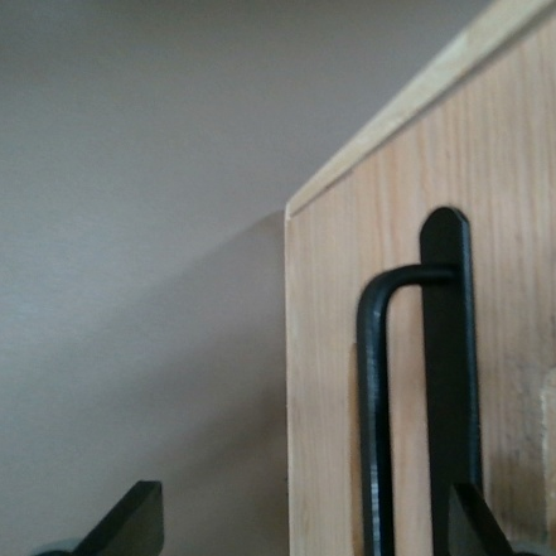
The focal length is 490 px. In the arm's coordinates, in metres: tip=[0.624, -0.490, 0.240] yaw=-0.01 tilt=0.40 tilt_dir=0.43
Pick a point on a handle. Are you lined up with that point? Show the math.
Handle: pixel (373, 402)
Where the gripper would land: (217, 378)
Error right in the picture ≈ 0.020 m
Error up in the picture ≈ 0.022 m, after correcting for the viewing angle (in raw pixels, the point is below the landing spot)
Picture right, in the arm's axes = (cos(yaw), sin(yaw)) = (cos(-0.01), sin(-0.01)) = (1.000, -0.010)
Picture up, in the arm's axes = (-sin(yaw), cos(yaw)) = (0.010, 1.000)
Move = error right × picture right + error up × picture up = 0.020 × (1.000, -0.010) + 0.022 × (0.010, 1.000) = (0.020, 0.022) m
New position = tip + move = (0.624, -0.490) + (0.020, 0.022) = (0.644, -0.468) m
Length of the move = √(0.020² + 0.022²) = 0.030 m
Lined up (within 0.02 m)? 0.030 ≥ 0.02, so no
